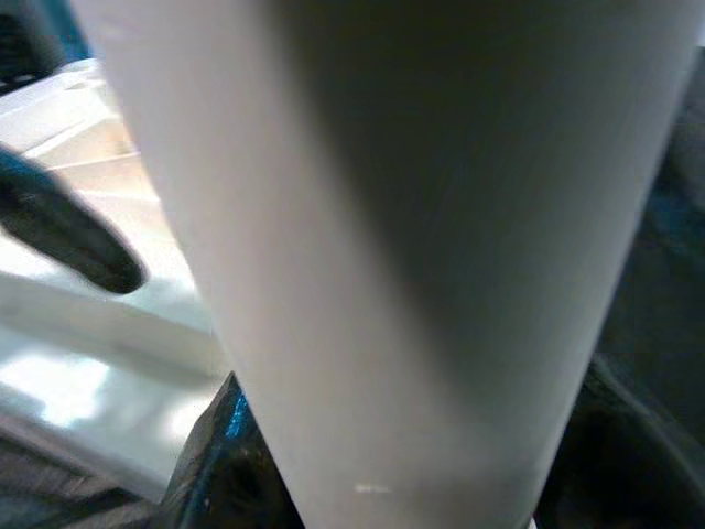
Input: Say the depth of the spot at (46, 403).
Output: Roughly 7.1 in
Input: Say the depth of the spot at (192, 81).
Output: Roughly 1.8 in
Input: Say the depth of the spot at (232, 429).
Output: Roughly 2.4 in
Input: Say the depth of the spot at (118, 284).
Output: Roughly 7.5 in
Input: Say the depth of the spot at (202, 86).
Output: Roughly 1.8 in
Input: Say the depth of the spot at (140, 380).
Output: Roughly 7.5 in
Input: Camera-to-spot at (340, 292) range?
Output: Roughly 2.1 in
